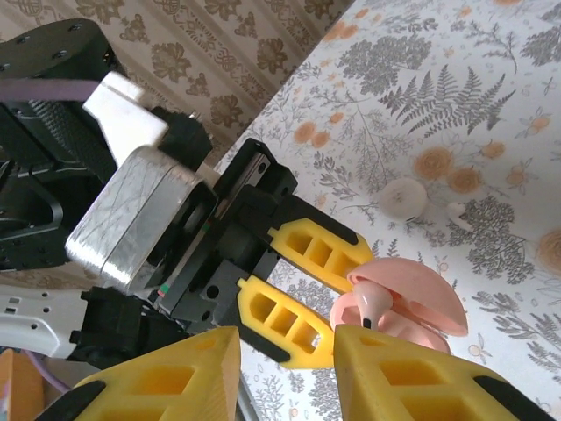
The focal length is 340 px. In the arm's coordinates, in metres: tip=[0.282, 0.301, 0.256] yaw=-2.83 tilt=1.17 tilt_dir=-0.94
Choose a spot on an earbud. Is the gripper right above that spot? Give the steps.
Earbud: at (374, 300)
Where the gripper would land: (479, 410)
Error right in the picture ≈ 0.011 m (measured parallel to the ground, though from here the point appears left of the landing spot)
Error up in the picture ≈ 0.022 m
Picture right, in the arm's axes = (cos(yaw), sin(yaw)) = (cos(-2.83), sin(-2.83)) = (-0.952, -0.307)
Picture up, in the arm's axes = (-sin(yaw), cos(yaw)) = (0.307, -0.952)
Move = error right × picture right + error up × picture up = 0.011 × (-0.952, -0.307) + 0.022 × (0.307, -0.952) = (-0.004, -0.024) m
New position = tip + move = (0.282, 0.301) + (-0.004, -0.024) = (0.278, 0.277) m
Length of the move = √((-0.004)² + (-0.024)²) = 0.024 m
Lined up (within 0.02 m)? 0.024 ≥ 0.02, so no
